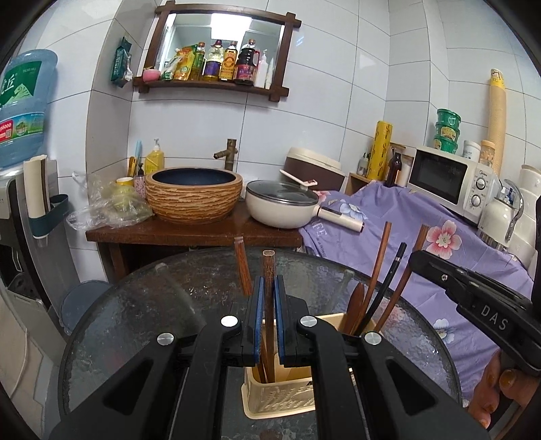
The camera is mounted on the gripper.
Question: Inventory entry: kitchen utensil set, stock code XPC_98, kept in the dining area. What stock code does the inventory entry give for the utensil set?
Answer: XPC_98

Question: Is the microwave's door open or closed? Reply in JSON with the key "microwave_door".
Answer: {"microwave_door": "closed"}

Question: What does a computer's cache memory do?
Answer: It keeps frequently used data close to the processor so it can be reached quickly.

Question: Is pixel 177,97 nearer the camera than the cream holder at 281,399 is?
Answer: No

Question: Which is nearer to us in this shot, pixel 244,90 or pixel 256,305?
Answer: Pixel 256,305

Question: distance from camera to pixel 119,194? Roughly is fine. Say it as you would aloud.
Answer: Six hundred two millimetres

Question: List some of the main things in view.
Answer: Round table, utensils, woven basket, lidded pan, microwave, bottles, mirror shelf

Question: Camera distance of pixel 159,75? Roughly is fine. Say it as you would aloud.
Answer: Six hundred forty-eight millimetres

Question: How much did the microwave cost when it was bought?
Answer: I can't tell the microwave's price from a photo.

